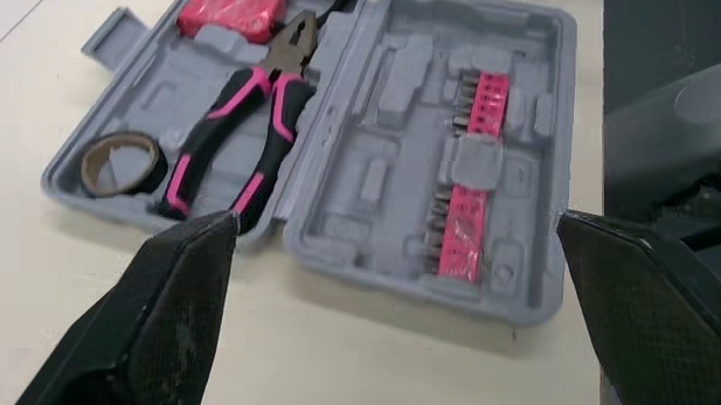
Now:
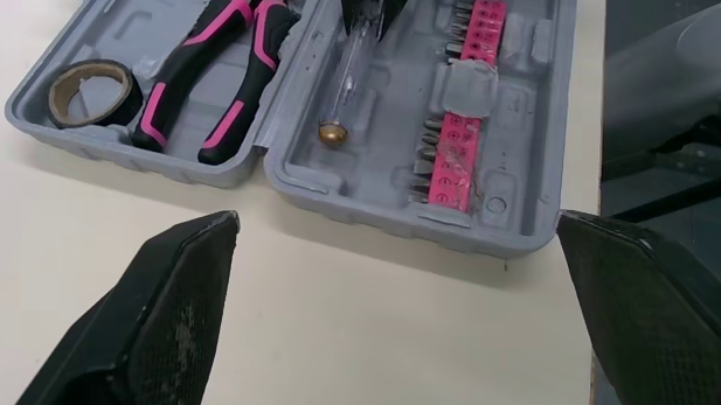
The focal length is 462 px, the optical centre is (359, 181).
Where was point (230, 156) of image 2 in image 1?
[251, 227]
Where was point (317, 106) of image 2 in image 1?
[332, 178]
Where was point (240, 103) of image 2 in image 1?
[260, 174]
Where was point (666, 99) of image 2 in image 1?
[667, 157]
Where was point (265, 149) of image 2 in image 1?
[284, 221]
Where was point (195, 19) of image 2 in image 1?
[218, 92]
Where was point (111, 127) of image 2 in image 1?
[139, 197]
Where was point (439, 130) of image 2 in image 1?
[448, 201]
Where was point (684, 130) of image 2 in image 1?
[686, 186]
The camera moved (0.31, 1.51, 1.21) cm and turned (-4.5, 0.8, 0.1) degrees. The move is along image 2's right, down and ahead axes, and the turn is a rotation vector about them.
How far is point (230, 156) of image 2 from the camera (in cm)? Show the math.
Same point in image 1: (251, 227)
Lens distortion: small
With the camera's turn undone = (251, 227) rotated by (4.5, -0.8, -0.1) degrees = (245, 191)
Parallax in y = 191 - 156 = 35 px
Pixels from centre = 191 - 181 = 10 px
Depth = (focal length × move down - pixels from centre × move ahead) / parallax = (462 × 1.51 - 10 × 1.21) / 35 = (697.62 - 12.1) / 35 = 685.52 / 35 = 19.6 cm
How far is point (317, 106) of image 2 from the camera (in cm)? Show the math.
Same point in image 1: (332, 178)
Lens distortion: small
With the camera's turn undone = (332, 178) rotated by (4.5, -0.8, -0.1) degrees = (325, 142)
Parallax in y = 142 - 106 = 36 px
Pixels from centre = 142 - 181 = -39 px
Depth = (focal length × move down - pixels from centre × move ahead) / parallax = (462 × 1.51 - (-39) × 1.21) / 36 = (697.62 - (-47.19)) / 36 = 744.81 / 36 = 20.7 cm
